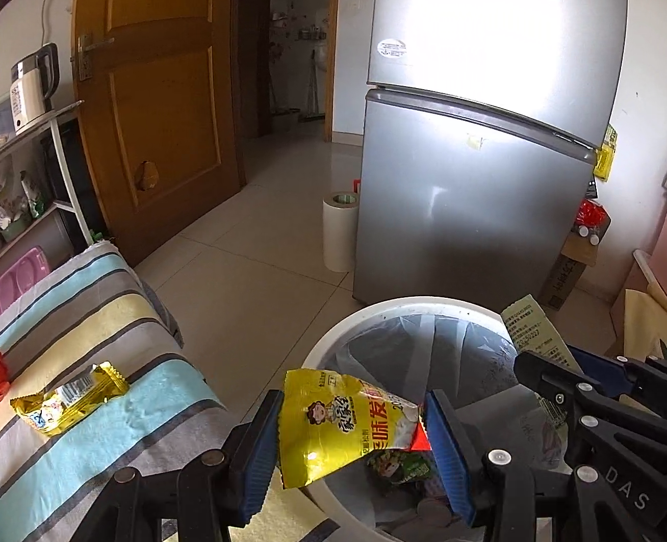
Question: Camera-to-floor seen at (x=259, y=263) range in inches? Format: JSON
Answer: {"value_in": 43.7}

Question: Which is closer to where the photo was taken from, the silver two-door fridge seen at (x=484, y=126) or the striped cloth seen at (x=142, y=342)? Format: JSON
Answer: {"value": "striped cloth"}

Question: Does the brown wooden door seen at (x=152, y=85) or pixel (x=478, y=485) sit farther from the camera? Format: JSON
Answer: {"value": "brown wooden door seen at (x=152, y=85)"}

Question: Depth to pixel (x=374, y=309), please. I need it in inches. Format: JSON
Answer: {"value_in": 11.2}

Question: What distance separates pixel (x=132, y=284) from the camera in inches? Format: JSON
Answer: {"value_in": 10.5}

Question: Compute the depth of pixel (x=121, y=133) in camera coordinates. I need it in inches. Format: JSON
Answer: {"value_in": 34.3}

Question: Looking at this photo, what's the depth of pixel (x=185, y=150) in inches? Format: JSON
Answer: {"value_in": 46.8}

